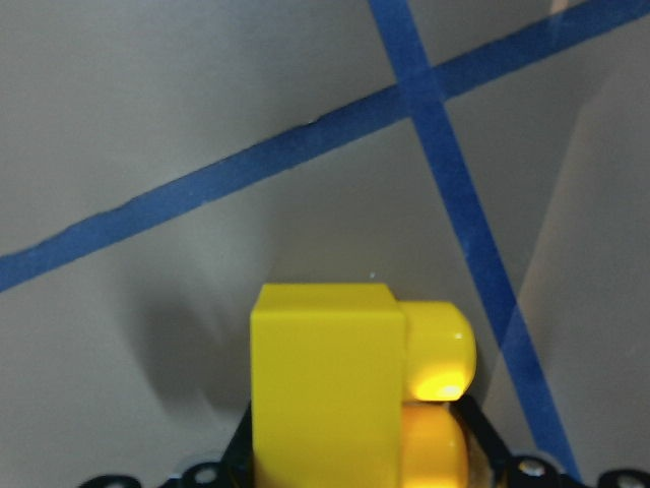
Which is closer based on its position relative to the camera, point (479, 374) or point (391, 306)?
point (391, 306)

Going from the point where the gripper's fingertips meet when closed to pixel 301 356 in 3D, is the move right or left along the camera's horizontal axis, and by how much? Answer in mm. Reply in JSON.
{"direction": "left", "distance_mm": 19}

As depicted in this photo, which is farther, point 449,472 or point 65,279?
point 65,279

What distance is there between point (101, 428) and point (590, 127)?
196 millimetres

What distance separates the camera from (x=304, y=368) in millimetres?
123

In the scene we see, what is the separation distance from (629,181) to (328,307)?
0.353 feet

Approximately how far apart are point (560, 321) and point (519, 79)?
0.081 m

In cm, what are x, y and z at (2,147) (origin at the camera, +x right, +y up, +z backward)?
(-10.7, 3.1, -15.4)

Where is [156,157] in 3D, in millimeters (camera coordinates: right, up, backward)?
(-56, 28, -153)

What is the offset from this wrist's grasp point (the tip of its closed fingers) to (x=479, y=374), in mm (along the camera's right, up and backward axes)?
(41, 13, -3)

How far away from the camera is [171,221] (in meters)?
0.157

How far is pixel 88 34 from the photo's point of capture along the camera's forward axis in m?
0.148

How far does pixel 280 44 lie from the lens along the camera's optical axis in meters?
0.148

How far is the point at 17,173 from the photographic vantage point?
0.508 feet

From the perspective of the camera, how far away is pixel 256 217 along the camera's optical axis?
156 millimetres

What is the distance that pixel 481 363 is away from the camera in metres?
0.163

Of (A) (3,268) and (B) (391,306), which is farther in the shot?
(A) (3,268)

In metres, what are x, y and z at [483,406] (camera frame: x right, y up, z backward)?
(0.054, -0.057, -0.165)

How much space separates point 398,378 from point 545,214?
7.6 cm

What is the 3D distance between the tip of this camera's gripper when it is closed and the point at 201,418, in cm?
5.8

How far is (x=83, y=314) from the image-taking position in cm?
16.2

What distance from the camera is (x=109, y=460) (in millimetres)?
170

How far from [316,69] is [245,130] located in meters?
0.030

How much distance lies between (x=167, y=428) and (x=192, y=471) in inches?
2.38
